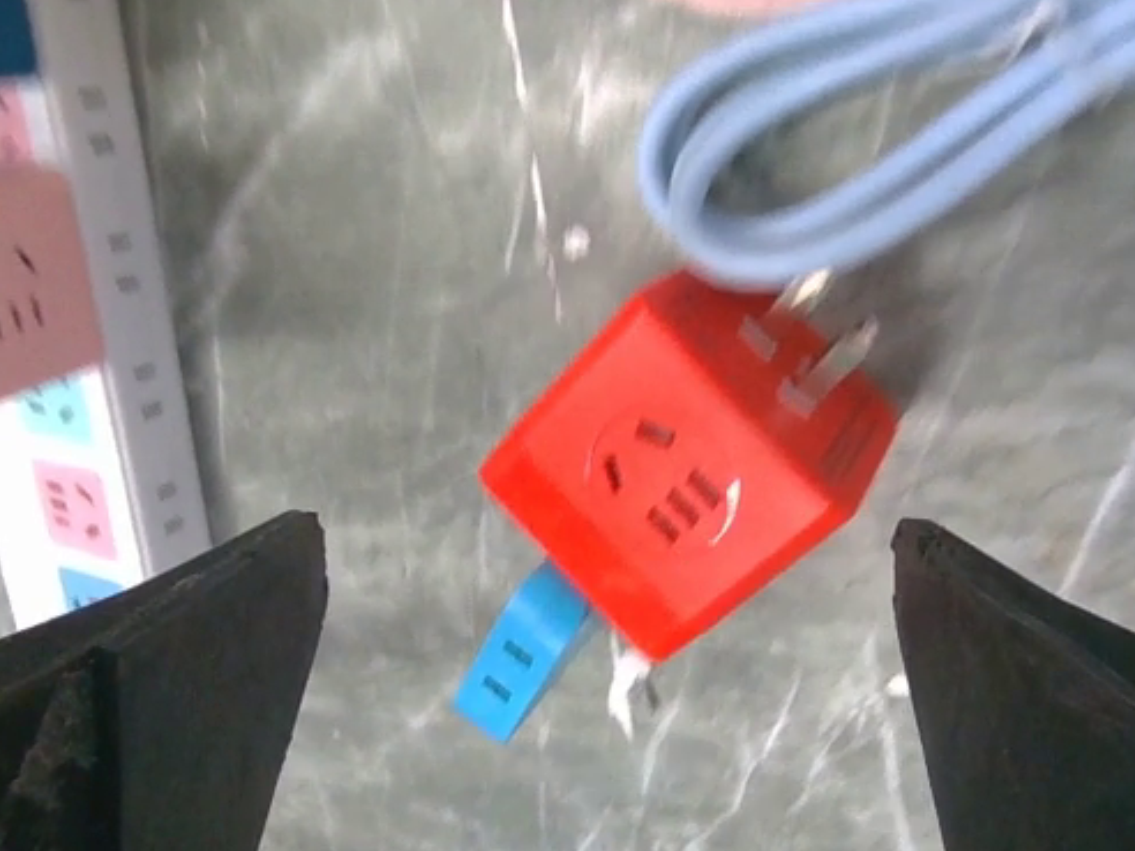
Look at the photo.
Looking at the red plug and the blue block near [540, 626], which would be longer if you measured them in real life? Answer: red plug
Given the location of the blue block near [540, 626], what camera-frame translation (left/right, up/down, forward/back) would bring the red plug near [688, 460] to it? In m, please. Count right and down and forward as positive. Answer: (-0.031, +0.038, +0.026)
